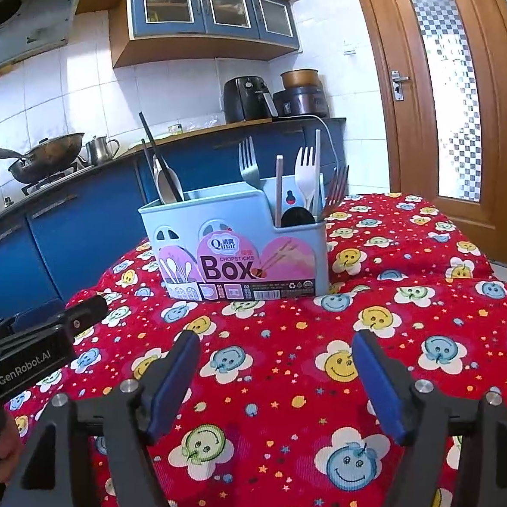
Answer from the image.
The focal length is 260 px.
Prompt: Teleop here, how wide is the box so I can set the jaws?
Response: 12.8 centimeters.

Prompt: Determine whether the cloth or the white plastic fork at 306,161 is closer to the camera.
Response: The cloth.

